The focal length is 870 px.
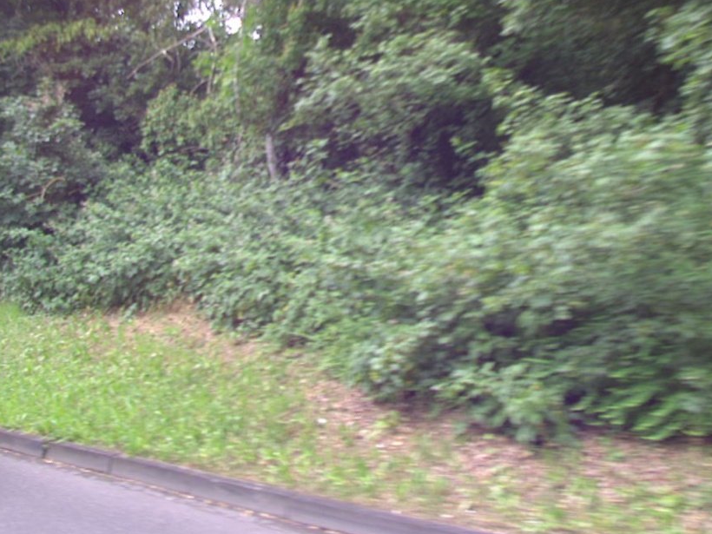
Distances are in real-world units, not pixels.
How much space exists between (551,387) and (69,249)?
948cm

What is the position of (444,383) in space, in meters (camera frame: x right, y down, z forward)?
(0.67, 0.88, 6.79)

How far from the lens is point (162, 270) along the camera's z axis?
12.0m

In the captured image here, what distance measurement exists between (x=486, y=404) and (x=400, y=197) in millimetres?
4062

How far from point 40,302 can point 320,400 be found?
7.86 m

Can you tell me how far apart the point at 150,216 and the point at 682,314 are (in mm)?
9065

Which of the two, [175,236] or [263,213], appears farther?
[175,236]

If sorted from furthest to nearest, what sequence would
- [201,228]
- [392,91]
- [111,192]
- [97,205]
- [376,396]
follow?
[111,192]
[97,205]
[201,228]
[392,91]
[376,396]

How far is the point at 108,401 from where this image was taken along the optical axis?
315 inches

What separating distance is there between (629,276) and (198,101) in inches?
452

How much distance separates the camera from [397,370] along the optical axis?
632 centimetres

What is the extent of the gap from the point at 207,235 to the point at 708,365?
7159 mm

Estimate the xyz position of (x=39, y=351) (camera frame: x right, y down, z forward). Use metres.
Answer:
(-4.07, 1.05, 10.85)

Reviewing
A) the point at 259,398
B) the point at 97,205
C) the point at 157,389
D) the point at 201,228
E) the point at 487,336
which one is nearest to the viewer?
the point at 487,336

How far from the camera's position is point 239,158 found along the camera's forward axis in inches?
544

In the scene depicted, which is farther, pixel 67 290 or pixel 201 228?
pixel 67 290

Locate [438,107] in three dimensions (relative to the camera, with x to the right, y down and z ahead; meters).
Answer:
(0.96, -1.86, 10.49)

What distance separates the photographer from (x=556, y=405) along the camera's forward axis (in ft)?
18.7

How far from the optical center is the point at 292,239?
28.6ft

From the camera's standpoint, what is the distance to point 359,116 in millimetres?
11154

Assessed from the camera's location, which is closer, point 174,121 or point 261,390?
point 261,390

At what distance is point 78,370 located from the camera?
31.3ft

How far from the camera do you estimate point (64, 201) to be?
47.5ft
